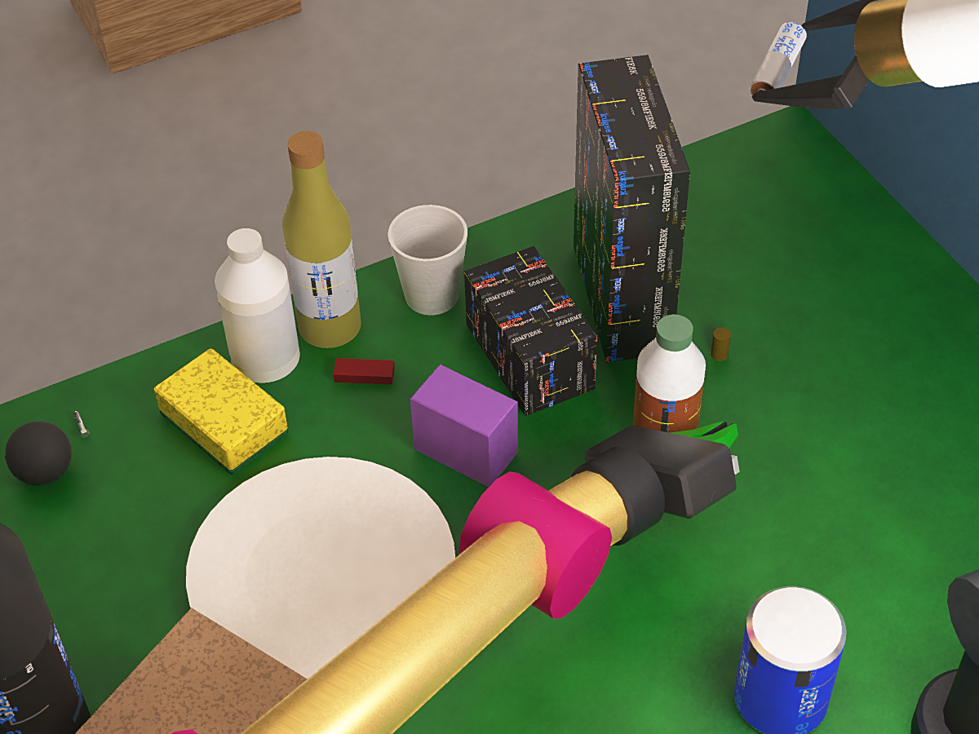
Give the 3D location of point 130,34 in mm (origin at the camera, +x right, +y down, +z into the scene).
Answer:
(-596, -551, 2826)

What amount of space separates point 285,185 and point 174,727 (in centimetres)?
153.7

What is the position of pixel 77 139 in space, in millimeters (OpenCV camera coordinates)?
(-669, -368, 2762)

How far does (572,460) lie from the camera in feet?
4.96

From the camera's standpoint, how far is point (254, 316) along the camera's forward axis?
150.9cm

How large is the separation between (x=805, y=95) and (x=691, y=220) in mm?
503

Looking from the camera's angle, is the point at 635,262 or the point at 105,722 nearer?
the point at 105,722

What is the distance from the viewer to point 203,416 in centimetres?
150.6

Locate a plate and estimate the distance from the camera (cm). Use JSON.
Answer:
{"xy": [315, 556], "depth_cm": 144.6}

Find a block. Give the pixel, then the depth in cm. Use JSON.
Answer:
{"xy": [464, 425], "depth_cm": 144.8}

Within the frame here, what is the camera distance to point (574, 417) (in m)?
1.54

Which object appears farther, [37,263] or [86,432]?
[37,263]

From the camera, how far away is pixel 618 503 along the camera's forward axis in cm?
130.9

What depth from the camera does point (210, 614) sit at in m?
1.40

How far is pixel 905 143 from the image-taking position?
5.468 feet

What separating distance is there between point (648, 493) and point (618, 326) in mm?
265

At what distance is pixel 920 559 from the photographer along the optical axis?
4.714 ft

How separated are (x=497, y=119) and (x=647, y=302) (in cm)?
129.6

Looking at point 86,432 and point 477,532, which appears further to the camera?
point 86,432
